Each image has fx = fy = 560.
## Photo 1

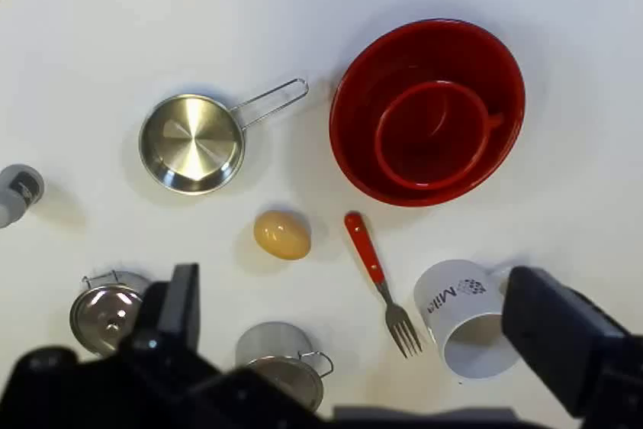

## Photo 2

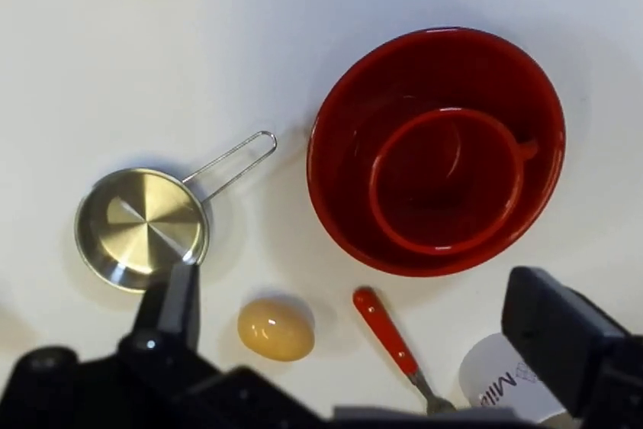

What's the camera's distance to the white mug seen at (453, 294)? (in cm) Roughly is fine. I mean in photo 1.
56
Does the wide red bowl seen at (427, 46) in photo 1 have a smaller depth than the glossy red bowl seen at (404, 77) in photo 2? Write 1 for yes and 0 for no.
0
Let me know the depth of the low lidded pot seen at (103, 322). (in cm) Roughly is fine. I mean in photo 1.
61
